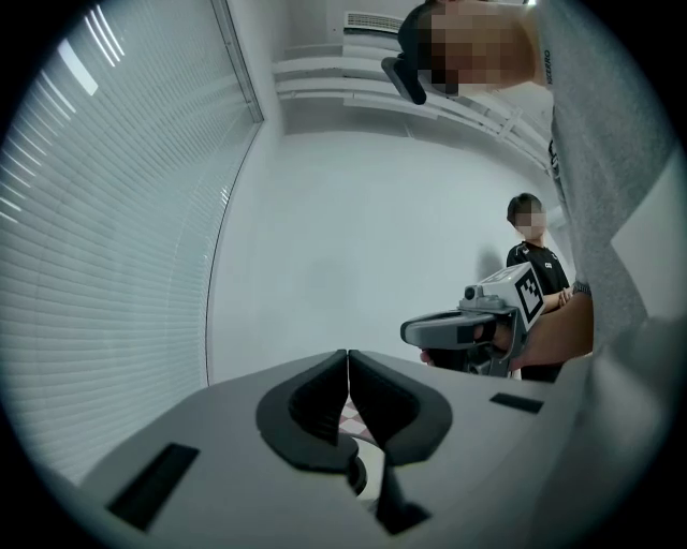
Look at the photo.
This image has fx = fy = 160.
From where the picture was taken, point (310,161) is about 39.3 inches away.
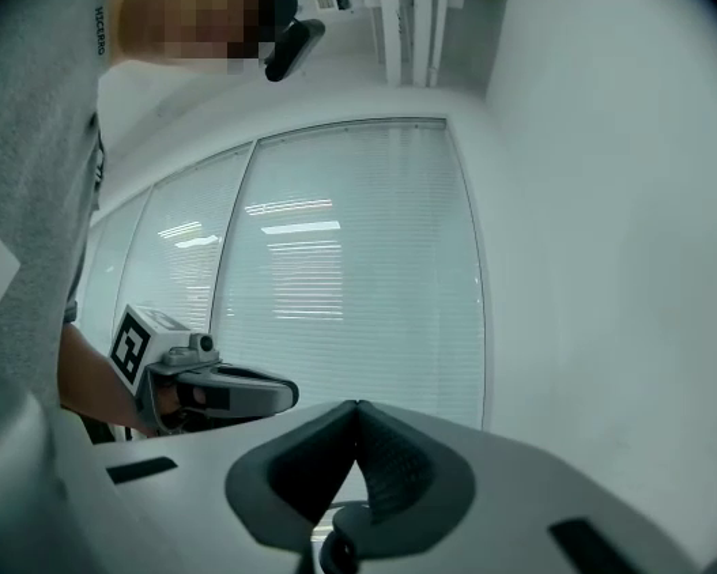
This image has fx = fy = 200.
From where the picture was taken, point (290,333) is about 28.1 inches away.
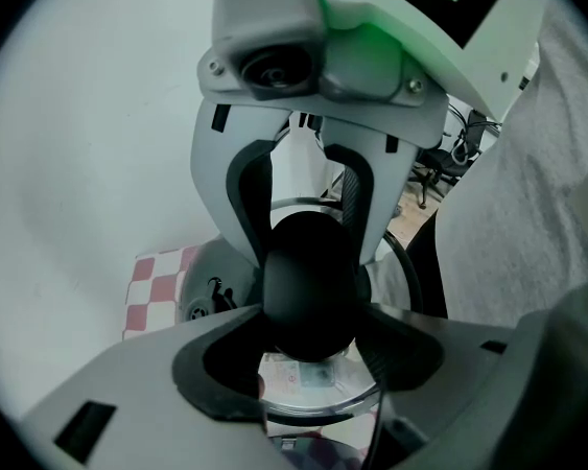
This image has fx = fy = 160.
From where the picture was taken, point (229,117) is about 2.6 inches away.
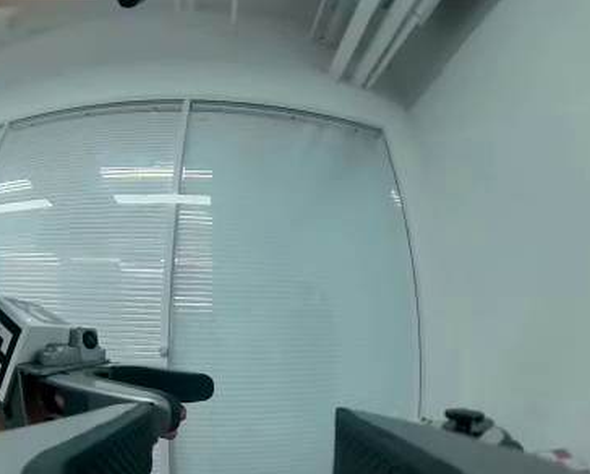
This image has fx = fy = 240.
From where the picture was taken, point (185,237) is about 35.1 inches away.
